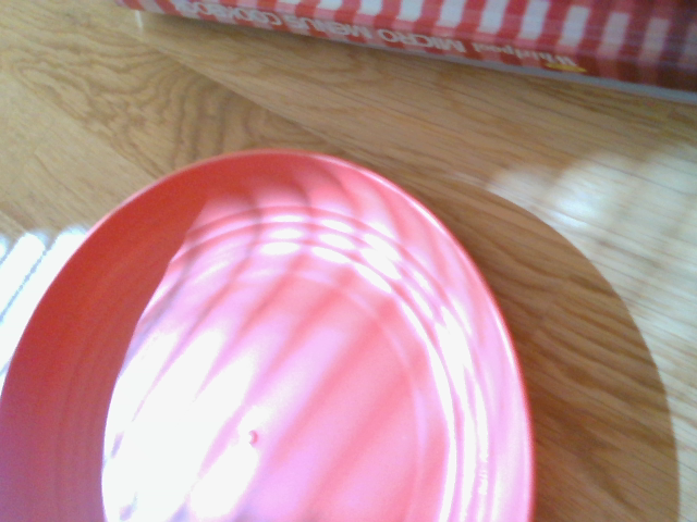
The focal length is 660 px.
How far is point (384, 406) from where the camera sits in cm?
25.0

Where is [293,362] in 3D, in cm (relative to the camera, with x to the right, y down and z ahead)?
(-2.3, 4.4, 27.0)

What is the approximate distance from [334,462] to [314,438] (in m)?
0.012

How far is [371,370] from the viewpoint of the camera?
256 mm

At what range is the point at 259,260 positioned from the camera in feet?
0.944

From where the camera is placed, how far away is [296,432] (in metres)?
0.261

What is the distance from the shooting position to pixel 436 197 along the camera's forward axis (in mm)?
273

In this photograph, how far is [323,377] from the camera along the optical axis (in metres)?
0.263

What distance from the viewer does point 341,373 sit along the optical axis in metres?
0.260

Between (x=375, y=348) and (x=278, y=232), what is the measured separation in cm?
6.7

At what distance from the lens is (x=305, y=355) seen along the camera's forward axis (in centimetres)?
26.9

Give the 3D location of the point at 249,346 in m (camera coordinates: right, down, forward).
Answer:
(-0.042, 0.039, 0.279)

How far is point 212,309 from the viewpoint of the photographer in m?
0.292

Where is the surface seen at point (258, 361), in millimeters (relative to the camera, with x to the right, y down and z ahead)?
(-38, 45, 276)
